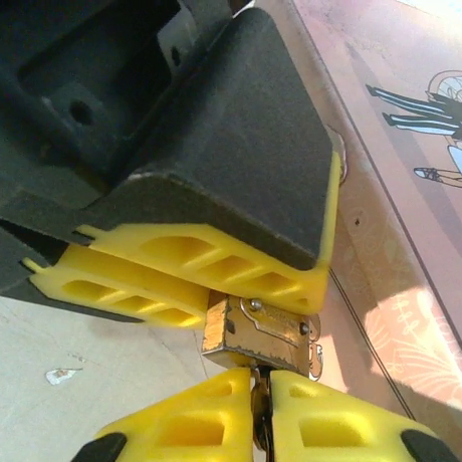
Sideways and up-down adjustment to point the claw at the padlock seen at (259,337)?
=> Left 1 millimetre, up 13 millimetres.
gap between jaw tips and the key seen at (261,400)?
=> 6 millimetres.
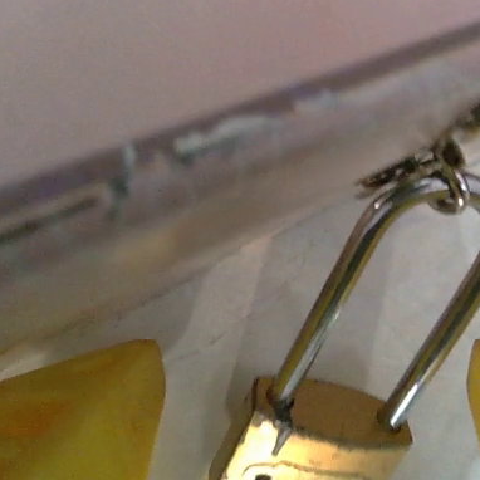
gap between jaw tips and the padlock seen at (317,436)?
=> 14 millimetres.
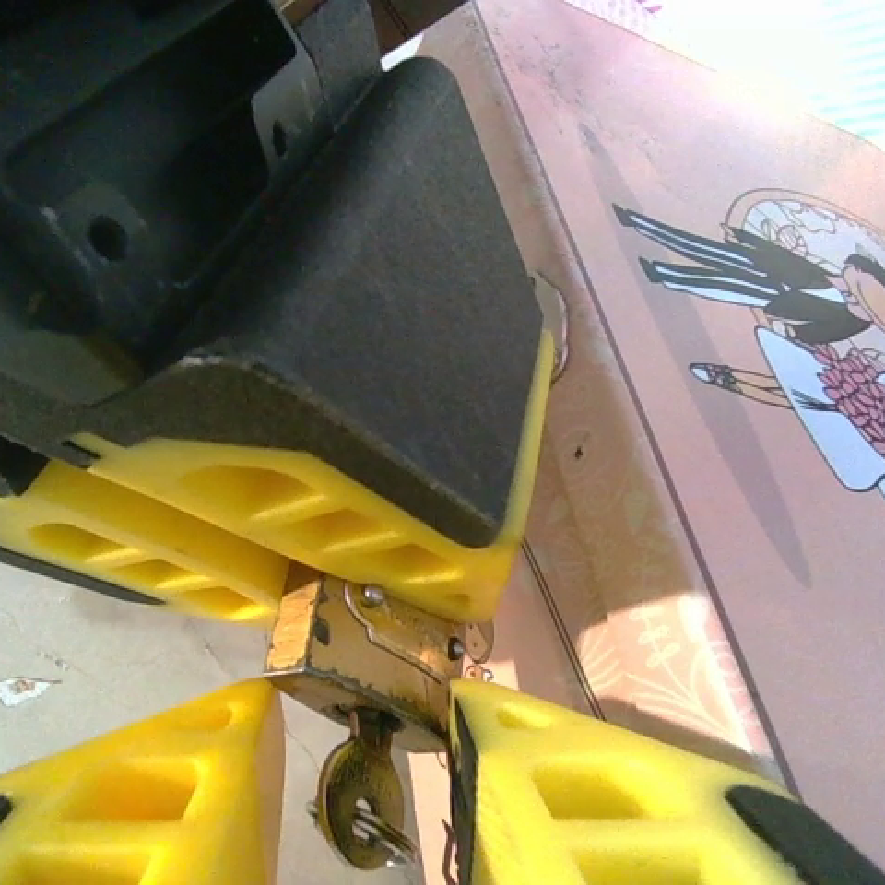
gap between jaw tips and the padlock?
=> 11 millimetres.
